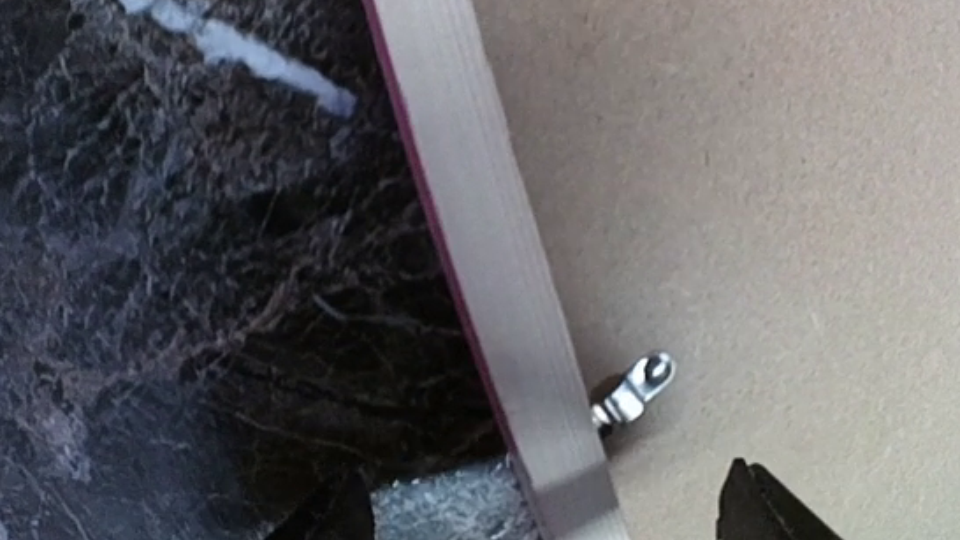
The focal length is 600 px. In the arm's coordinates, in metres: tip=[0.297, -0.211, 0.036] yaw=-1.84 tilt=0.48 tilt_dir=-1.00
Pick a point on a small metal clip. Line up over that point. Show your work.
Small metal clip: at (621, 405)
Where the gripper would land: (526, 471)
Gap right in the picture ~ 0.023 m
Gap up in the picture ~ 0.006 m
Picture right, in the arm's axes = (cos(yaw), sin(yaw)) = (cos(-1.84), sin(-1.84)) = (-0.266, -0.964)
Picture up, in the arm's axes = (-sin(yaw), cos(yaw)) = (0.964, -0.266)
Move = gap right * picture right + gap up * picture up = 0.023 * (-0.266, -0.964) + 0.006 * (0.964, -0.266) = (0.000, -0.024) m
Target = tip + move = (0.297, -0.211) + (0.000, -0.024) = (0.297, -0.235) m
Length of the move = sqrt(0.000**2 + (-0.024)**2) = 0.024 m
Lined up to begin with (within 0.02 m)? 0.024 >= 0.02, so no
